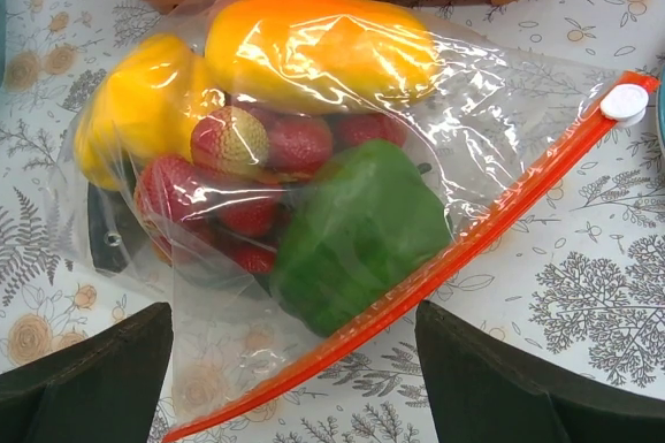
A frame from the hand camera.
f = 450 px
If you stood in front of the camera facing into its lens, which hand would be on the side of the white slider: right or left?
Left.
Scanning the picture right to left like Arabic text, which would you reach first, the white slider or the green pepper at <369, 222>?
The white slider.
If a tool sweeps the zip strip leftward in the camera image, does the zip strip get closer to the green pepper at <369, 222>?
Yes.
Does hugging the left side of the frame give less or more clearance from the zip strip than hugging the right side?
More.
